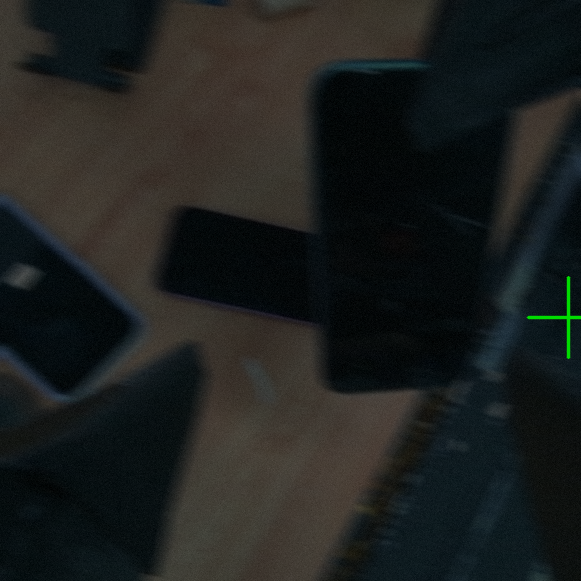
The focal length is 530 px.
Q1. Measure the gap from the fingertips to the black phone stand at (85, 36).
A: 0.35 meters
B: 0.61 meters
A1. A

